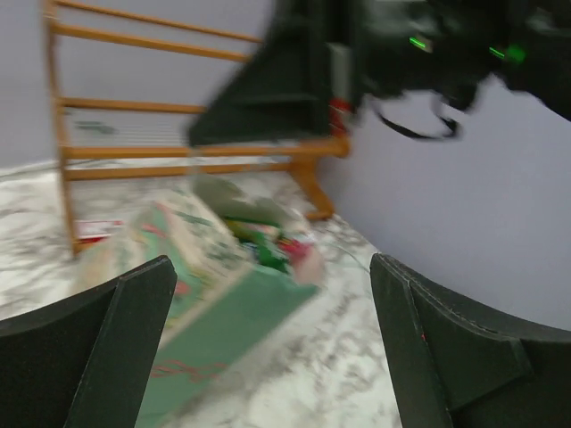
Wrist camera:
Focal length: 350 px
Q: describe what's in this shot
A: Two dark gripper fingers in front of an open pale bag with colorful items inside, on a marble-look surface with a brown slatted rack behind and a dark object hanging overhead.
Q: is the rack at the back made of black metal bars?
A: no, light brown, wood-like bars
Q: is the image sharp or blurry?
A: background is soft and blurry
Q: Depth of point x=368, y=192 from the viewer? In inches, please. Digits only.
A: 30.6
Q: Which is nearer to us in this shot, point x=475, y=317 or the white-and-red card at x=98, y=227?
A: point x=475, y=317
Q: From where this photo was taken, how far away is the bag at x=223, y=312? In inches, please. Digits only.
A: 10.9
